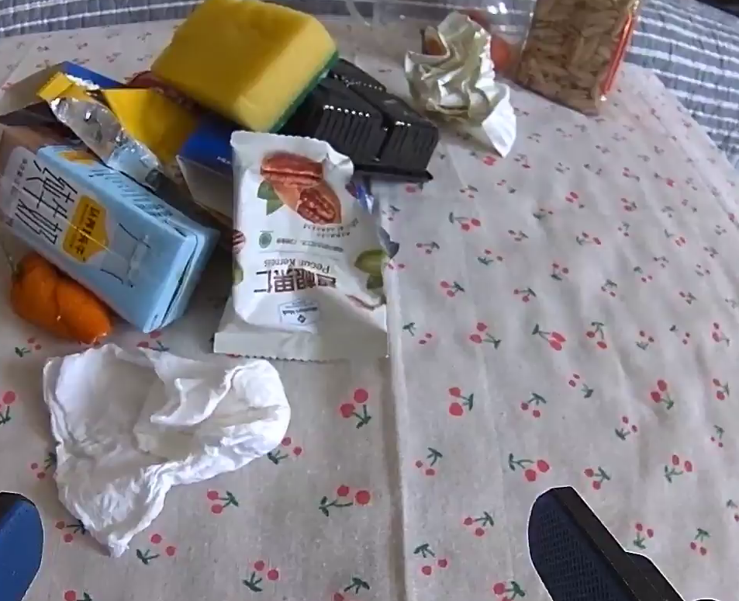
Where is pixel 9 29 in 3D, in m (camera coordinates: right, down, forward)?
(-0.366, -0.293, 0.461)

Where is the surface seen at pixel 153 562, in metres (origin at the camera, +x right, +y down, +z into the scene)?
(-0.076, 0.096, 0.181)

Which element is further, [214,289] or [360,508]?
[214,289]

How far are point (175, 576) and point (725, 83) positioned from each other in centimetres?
79.3

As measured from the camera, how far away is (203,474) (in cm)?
20.0

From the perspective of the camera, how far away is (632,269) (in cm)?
32.6

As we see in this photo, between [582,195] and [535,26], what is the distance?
17.6cm

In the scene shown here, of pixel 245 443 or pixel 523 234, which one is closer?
pixel 245 443

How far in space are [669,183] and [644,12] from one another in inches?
12.12

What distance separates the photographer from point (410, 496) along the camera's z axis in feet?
0.691

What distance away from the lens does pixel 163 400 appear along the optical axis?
210 millimetres

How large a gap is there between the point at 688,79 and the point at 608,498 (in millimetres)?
597

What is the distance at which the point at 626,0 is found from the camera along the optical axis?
1.244 ft

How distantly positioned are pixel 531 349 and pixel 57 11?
0.548 meters

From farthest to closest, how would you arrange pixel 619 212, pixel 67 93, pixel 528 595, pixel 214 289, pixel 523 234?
pixel 619 212 > pixel 523 234 > pixel 214 289 > pixel 67 93 > pixel 528 595

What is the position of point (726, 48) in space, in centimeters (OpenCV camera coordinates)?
(48.8, -33.2, 59.6)

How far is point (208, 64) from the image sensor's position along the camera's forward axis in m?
0.257

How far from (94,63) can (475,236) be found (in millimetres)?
354

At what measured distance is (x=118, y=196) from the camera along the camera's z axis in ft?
0.728

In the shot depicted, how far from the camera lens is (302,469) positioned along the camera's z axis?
216 mm

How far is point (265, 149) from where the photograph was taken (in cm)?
22.9

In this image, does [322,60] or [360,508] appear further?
[322,60]

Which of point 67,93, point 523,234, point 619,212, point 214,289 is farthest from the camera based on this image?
point 619,212
